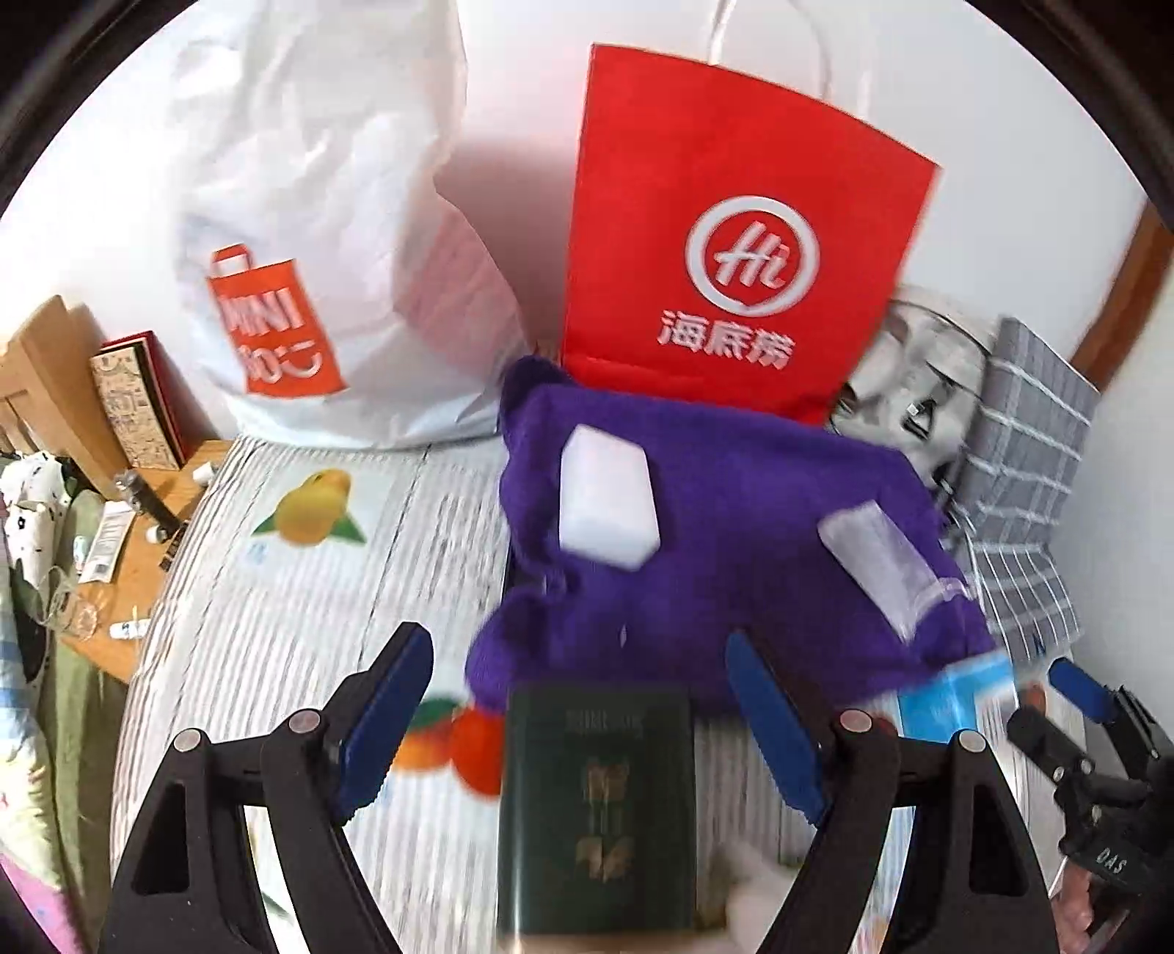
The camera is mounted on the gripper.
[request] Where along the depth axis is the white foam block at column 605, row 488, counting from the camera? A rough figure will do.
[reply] about 26 cm
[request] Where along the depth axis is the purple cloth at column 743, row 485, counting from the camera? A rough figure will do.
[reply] about 33 cm
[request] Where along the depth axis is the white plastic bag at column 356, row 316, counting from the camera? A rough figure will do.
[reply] about 19 cm
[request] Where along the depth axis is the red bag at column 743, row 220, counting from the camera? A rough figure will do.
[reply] about 22 cm
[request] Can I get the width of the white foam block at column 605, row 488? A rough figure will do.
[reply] about 6 cm
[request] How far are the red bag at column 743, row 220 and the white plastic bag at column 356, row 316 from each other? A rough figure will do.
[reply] about 22 cm
